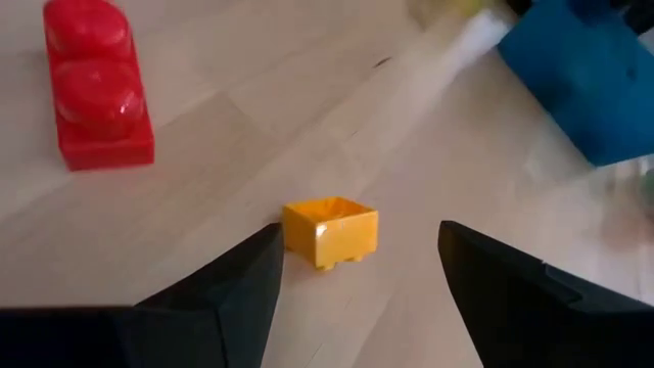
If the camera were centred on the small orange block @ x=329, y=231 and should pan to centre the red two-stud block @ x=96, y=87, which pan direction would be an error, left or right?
right

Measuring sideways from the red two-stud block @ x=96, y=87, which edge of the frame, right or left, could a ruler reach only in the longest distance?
right

